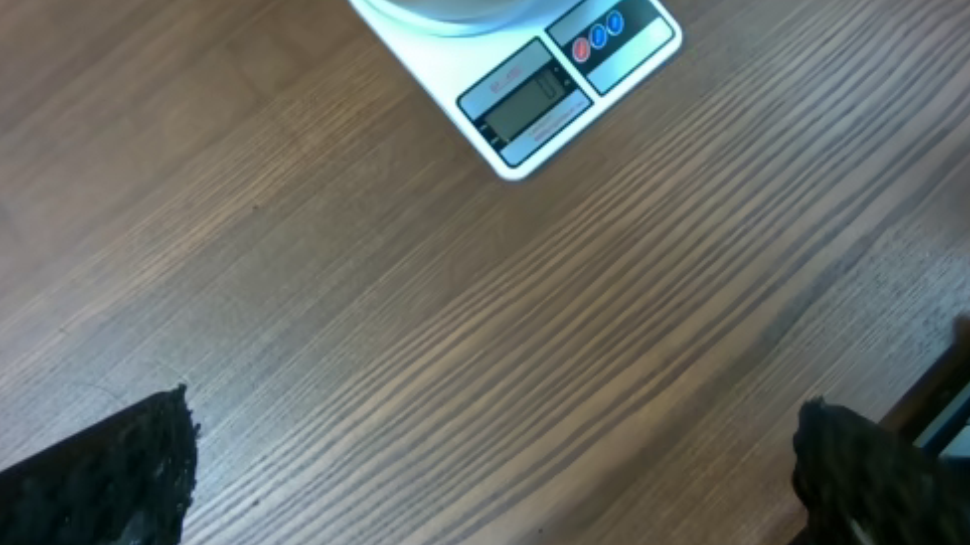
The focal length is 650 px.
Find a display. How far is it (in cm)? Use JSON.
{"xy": [531, 100], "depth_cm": 39.4}
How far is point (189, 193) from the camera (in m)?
0.393
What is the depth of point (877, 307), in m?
0.399
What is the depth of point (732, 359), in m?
0.388
